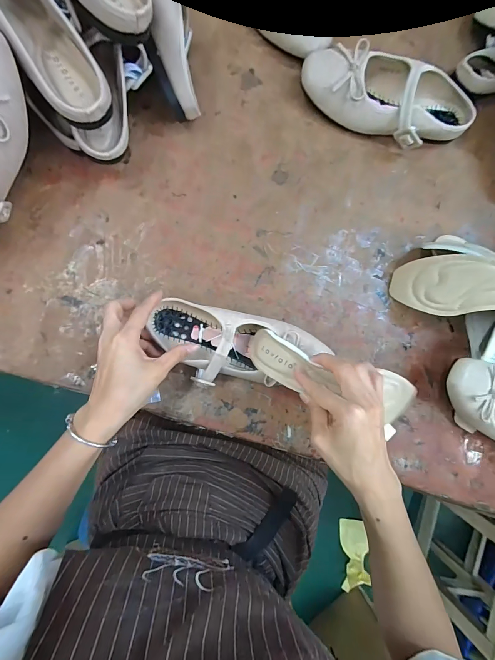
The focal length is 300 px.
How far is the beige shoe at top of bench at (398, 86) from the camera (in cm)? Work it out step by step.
Endpoints: (303, 60), (469, 127)
Actual span ≈ 24.3 cm
Span in pixels = sqrt((469 - 303)^2 + (127 - 60)^2) = 179 px
Depth = focal length * actual span / span in pixels = 300 * 24.3 / 179 = 40.7 cm
